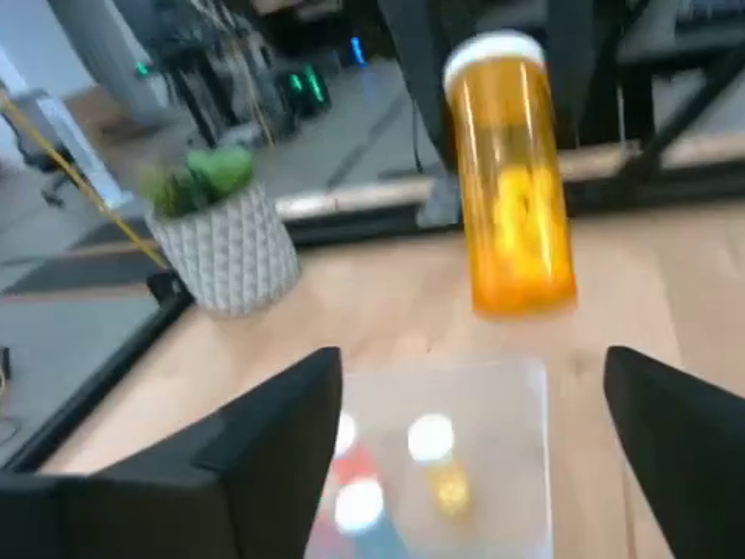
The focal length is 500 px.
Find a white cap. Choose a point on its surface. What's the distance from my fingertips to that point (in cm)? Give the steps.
Where the fingertips would meet: at (477, 371), depth ≈ 11.0 cm
White cap: at (500, 44), depth ≈ 11.4 cm
Forward = object depth − fingertip depth = 11.4 − 11.0 = 0.4 cm
Right of the fingertips ≈ 0.6 cm
Down from the fingertips ≈ -7.3 cm
Distance = √(forward² + right² + down²) = √(0.4² + 0.6² + (-7.3)²) = 7.3 cm
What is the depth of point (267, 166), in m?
3.97
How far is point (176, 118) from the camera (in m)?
5.49
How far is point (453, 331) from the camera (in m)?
0.45
